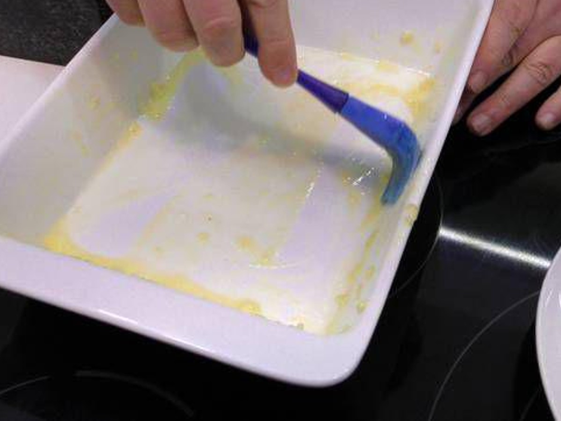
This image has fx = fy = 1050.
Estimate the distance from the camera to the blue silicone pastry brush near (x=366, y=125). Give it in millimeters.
approx. 604 mm
